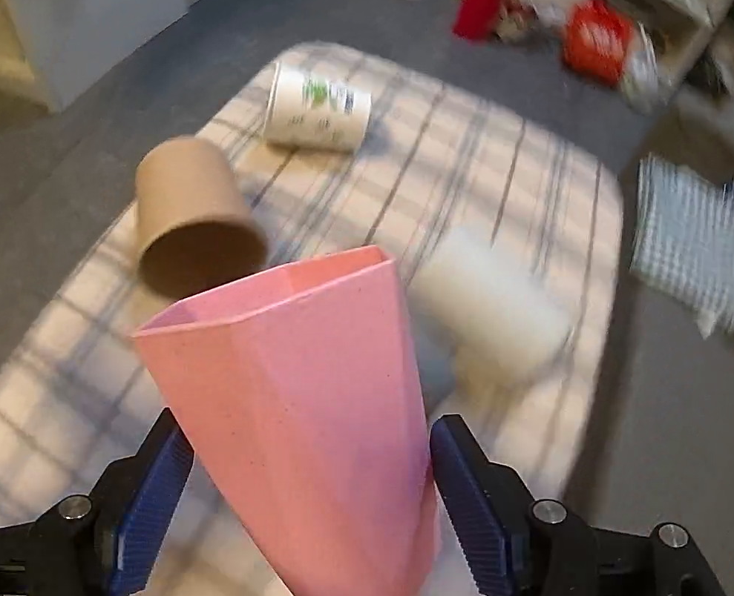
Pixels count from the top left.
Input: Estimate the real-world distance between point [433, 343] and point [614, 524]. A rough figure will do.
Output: 0.45 metres
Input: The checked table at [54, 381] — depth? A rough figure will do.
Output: 0.26 metres
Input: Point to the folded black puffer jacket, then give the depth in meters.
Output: not visible
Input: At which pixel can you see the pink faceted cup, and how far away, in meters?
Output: [306, 433], 0.08 metres
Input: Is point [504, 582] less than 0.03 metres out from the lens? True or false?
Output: false
